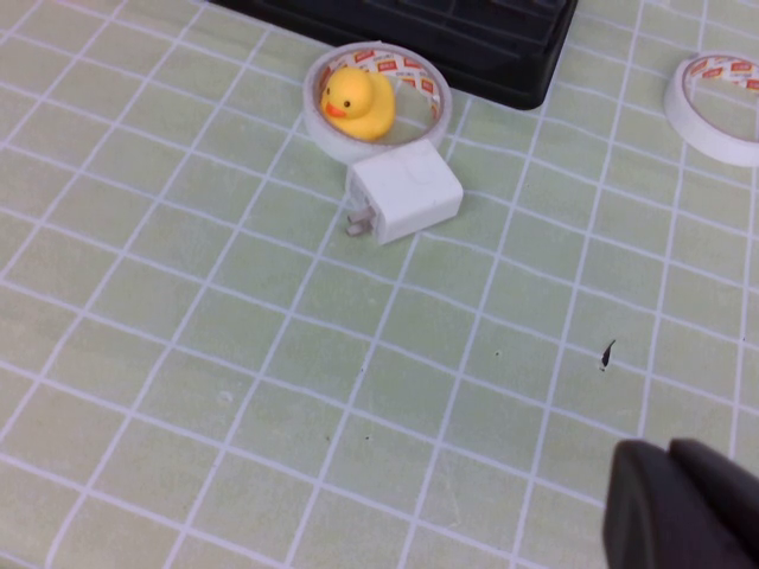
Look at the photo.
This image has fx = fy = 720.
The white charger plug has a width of 2.4 inches.
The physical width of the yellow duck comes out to 1.8 inches.
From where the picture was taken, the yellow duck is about 16.5 inches away.
